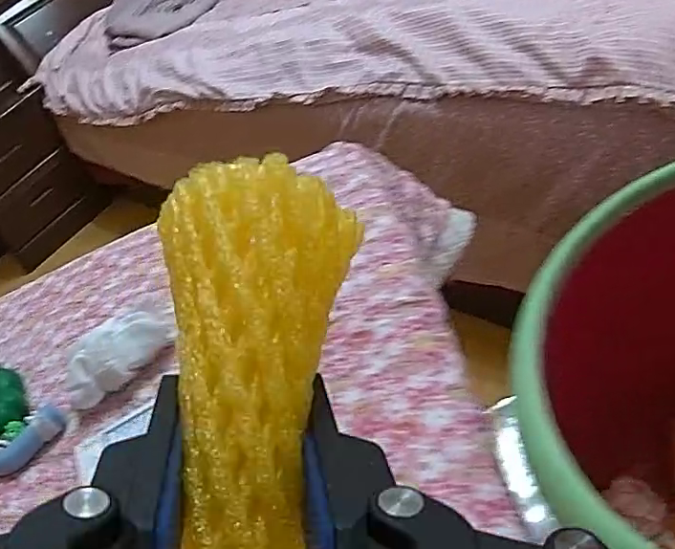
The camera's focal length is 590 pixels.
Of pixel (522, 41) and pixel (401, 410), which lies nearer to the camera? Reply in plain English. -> Closer: pixel (401, 410)
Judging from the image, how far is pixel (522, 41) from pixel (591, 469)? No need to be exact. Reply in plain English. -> About 20 inches apart.
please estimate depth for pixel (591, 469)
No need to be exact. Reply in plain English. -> It's about 15 inches away.
